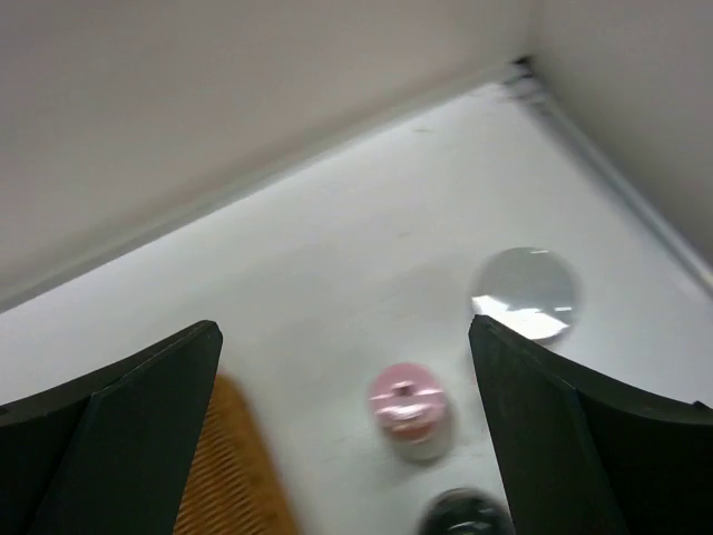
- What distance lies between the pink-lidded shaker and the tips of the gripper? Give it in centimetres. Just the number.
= 14.1
